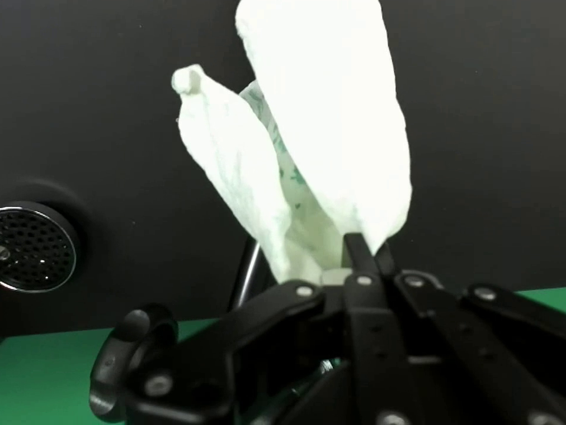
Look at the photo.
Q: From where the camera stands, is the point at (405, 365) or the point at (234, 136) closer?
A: The point at (405, 365) is closer to the camera.
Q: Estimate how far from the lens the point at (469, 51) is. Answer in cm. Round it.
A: I'd say 39 cm.
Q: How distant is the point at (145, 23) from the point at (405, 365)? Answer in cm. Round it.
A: Roughly 35 cm in a straight line.
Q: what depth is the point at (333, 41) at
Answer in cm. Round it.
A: About 18 cm from the camera.
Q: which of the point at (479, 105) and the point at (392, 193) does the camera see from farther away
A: The point at (479, 105) is the more distant one.
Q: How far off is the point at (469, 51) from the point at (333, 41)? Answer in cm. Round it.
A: ~27 cm
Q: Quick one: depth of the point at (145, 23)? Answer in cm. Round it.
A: It's 35 cm away.
